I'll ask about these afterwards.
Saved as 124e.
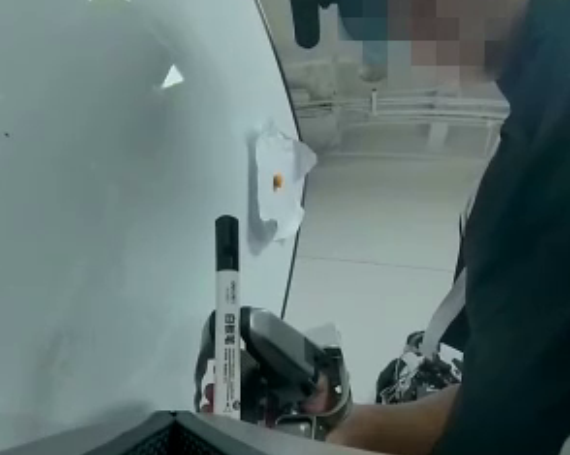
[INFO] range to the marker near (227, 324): 0.6 ft
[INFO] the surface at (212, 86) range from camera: 1.1 ft
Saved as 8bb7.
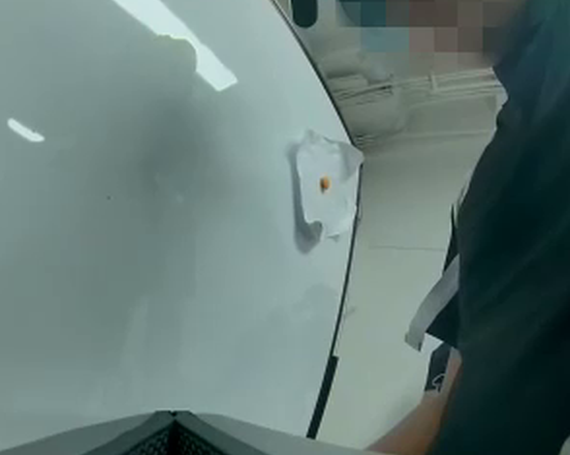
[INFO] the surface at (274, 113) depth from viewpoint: 1.7 ft
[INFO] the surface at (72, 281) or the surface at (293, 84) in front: The surface at (72, 281)
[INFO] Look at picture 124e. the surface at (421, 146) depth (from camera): 9.1 ft
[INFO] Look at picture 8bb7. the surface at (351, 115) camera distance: 8.6 ft
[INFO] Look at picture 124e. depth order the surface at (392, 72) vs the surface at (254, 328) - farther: The surface at (392, 72)
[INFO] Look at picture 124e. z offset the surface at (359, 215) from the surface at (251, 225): 7.2 ft
